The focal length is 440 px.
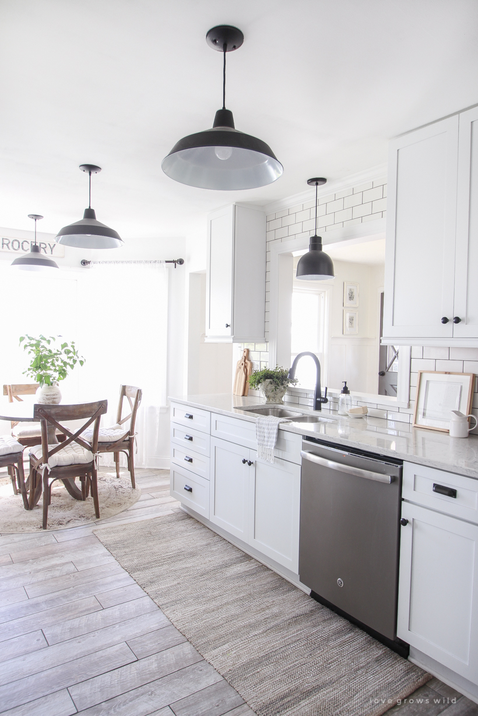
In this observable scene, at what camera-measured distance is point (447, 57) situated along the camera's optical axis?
1777 mm

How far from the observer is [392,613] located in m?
1.94

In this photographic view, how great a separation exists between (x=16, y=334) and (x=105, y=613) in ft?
11.8

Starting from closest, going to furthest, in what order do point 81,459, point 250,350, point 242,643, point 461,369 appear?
1. point 242,643
2. point 461,369
3. point 81,459
4. point 250,350

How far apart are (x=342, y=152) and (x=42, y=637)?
3.07 metres

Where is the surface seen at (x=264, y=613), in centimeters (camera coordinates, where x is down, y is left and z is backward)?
(133, -13, -231)

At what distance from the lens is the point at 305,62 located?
1.86 meters

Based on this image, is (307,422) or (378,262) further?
(378,262)

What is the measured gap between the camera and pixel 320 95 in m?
2.11

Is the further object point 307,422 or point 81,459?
point 81,459

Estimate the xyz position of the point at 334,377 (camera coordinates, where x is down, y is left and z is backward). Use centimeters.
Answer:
(28, -137, -638)

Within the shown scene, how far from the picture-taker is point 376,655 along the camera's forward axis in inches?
78.0

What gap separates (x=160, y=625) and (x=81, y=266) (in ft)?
13.7

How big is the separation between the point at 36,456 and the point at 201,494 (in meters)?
1.33

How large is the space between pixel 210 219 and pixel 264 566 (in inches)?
113

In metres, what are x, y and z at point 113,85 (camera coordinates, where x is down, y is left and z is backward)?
(-1.26, 0.58, -2.06)

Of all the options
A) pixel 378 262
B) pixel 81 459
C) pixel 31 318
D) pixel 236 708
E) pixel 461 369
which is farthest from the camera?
pixel 378 262

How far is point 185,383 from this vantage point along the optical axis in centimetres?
509

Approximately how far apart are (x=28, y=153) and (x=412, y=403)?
290cm

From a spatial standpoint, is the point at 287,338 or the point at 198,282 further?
the point at 198,282

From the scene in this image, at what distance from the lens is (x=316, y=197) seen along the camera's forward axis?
10.7 ft

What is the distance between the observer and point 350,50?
1771 mm

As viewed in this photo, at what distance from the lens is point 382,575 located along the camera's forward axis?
6.48 feet
